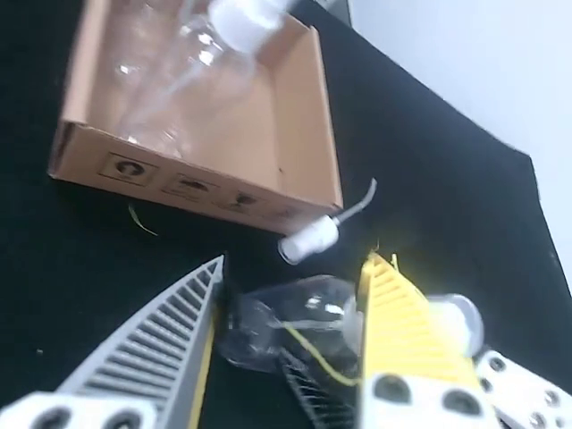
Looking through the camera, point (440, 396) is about 7.5 cm away.
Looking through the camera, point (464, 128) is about 58.5 cm away.
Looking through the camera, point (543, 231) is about 59.8 cm away.
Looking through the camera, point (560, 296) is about 53.7 cm away.
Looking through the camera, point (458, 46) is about 81.4 cm away.
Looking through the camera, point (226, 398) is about 21.5 cm away.
